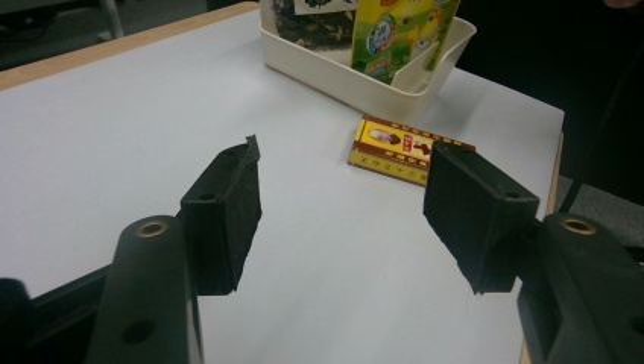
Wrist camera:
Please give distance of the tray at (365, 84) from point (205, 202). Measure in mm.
308
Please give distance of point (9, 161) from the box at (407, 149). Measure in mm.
342
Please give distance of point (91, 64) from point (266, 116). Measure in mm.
220
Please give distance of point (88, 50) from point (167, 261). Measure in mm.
477
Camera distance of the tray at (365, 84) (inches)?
13.9
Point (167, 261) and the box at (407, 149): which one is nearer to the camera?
point (167, 261)
